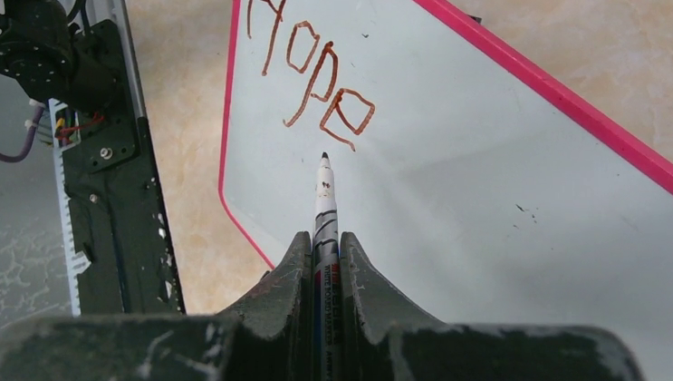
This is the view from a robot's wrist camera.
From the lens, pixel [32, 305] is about 445 millimetres away.
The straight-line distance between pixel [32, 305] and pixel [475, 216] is 501 millimetres.
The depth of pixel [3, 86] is 532 millimetres.
